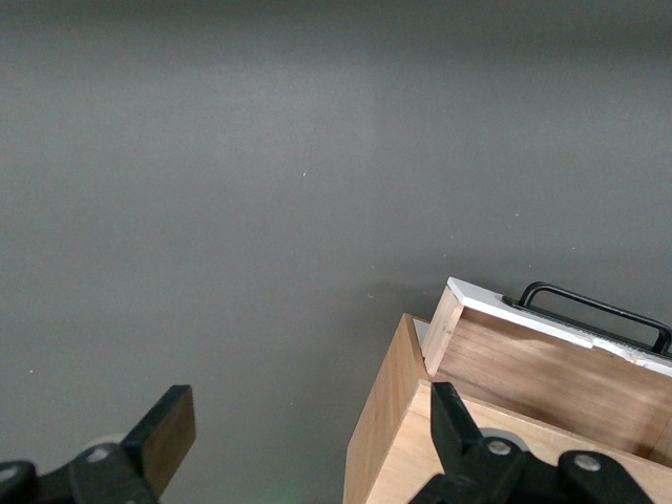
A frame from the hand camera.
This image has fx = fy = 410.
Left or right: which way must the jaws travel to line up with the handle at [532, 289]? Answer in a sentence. The side of the gripper that the handle at [532, 289] is on is the right.
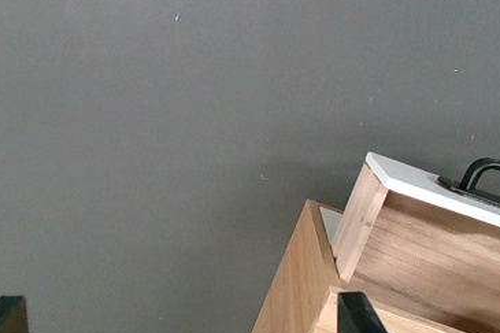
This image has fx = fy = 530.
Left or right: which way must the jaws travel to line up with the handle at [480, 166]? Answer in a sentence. The side of the gripper that the handle at [480, 166] is on is the right.
